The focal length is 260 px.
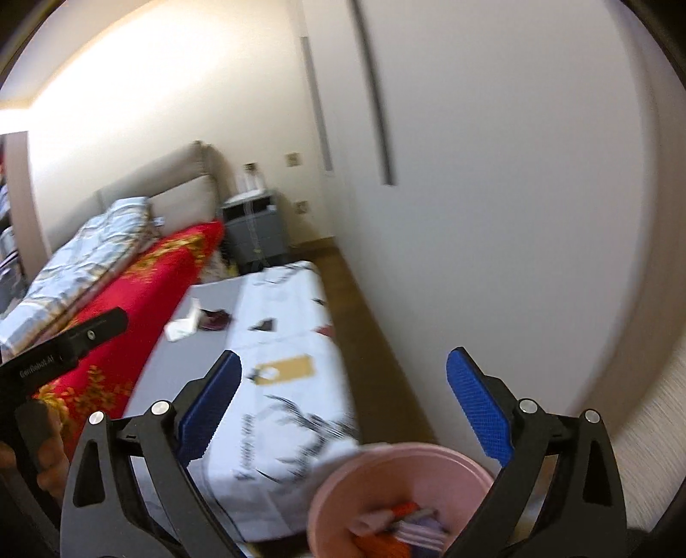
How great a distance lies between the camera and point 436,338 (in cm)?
45.4

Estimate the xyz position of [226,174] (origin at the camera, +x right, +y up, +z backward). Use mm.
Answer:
(-795, 726, -1564)

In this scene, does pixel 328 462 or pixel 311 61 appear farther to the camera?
pixel 311 61

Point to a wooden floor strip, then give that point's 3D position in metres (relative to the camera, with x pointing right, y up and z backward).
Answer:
(377, 344), at (0.126, -0.227, -0.940)

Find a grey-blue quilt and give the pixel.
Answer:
[86, 258]

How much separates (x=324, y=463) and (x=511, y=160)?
41.0 centimetres

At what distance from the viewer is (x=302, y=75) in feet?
4.521

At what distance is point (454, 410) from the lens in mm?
411

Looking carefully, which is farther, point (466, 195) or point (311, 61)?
point (311, 61)

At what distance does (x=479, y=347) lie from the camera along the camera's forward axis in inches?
11.96

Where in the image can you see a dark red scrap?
[215, 320]

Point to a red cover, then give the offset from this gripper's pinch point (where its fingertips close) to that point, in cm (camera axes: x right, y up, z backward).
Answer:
(142,292), offset (-62.0, 0.3, -50.8)

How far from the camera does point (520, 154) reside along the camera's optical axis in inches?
6.47

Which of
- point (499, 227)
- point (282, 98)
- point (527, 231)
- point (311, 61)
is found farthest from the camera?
point (282, 98)

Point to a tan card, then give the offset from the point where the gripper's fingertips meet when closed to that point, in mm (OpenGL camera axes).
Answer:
(285, 368), offset (-109, -127, -340)

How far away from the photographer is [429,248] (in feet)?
1.313

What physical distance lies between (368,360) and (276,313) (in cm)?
39.3

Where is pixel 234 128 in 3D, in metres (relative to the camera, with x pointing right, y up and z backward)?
(-0.730, 1.026, -1.446)

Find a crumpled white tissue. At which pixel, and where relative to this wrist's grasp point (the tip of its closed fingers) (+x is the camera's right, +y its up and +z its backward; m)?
(185,326), offset (-0.442, -0.089, -0.503)

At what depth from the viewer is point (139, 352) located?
512mm

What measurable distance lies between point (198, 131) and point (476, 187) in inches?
72.88

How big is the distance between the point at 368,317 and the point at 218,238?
0.897 metres

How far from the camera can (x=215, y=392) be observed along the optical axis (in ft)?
0.266
